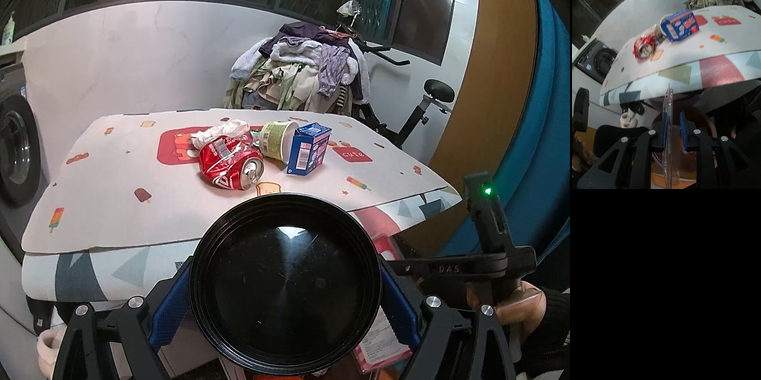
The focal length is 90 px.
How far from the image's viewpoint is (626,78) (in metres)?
0.301

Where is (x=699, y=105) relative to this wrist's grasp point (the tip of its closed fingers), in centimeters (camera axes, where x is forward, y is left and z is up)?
(50.1, -23.3, -5.0)

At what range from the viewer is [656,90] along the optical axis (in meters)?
0.206

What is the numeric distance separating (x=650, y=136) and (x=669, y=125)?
0.044m

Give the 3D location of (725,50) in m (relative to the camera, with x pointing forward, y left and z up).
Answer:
(0.145, -0.125, 0.096)

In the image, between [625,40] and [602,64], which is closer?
[602,64]

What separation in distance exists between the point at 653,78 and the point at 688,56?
10.0cm

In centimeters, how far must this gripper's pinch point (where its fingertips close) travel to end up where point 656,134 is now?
5.4

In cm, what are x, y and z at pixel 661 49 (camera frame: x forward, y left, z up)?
(26.6, 1.8, 14.7)

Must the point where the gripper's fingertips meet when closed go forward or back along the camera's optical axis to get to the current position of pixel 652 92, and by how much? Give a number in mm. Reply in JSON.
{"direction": "forward", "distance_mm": 83}

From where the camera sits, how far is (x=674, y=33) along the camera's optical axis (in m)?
0.213

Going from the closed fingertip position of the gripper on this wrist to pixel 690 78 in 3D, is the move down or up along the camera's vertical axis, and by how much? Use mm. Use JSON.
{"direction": "up", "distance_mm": 68}

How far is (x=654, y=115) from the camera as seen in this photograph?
0.796 m

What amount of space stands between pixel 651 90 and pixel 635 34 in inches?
49.40

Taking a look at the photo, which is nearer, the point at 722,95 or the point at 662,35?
the point at 662,35

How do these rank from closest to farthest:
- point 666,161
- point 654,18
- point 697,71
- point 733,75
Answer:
point 666,161 < point 733,75 < point 697,71 < point 654,18

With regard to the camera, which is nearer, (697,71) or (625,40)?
(697,71)

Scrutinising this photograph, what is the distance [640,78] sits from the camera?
0.252m

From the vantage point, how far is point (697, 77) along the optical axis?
163 mm

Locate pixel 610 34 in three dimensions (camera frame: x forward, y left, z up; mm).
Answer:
(914, 849, 870)

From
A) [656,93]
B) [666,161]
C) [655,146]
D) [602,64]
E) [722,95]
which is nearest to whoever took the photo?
[655,146]

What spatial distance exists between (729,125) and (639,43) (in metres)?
0.665

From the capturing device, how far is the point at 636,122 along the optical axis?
2.828 feet

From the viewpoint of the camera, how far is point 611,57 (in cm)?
107.7

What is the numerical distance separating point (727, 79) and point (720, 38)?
4.75 inches

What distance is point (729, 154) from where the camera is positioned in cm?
4.3

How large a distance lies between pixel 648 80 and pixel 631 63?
175 mm
